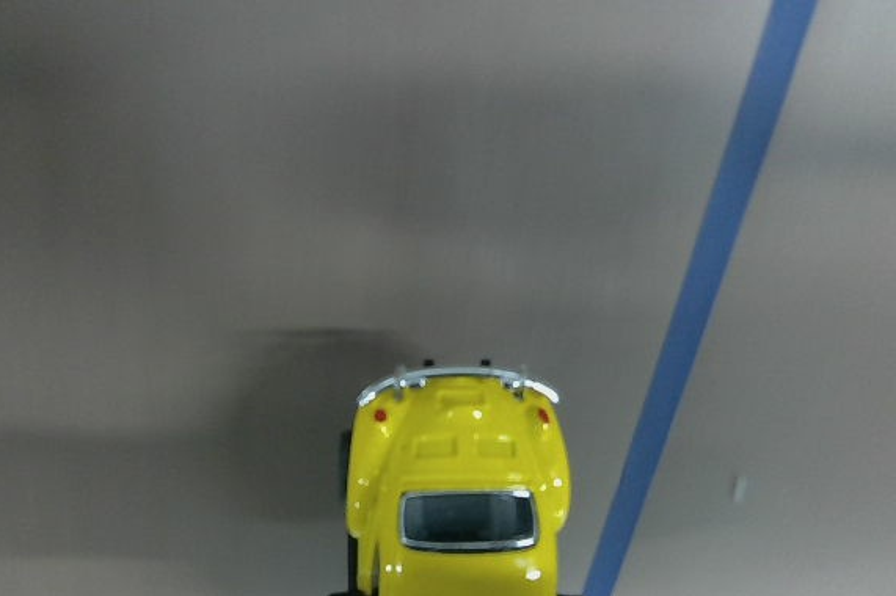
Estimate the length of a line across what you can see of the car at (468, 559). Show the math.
Physical size ~ 4.3 cm
Endpoints: (352, 559), (556, 559)
Size in pixels = 556 - 352 = 204 px
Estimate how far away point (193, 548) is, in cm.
20.5
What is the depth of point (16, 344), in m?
0.170
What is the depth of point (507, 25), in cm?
15.0
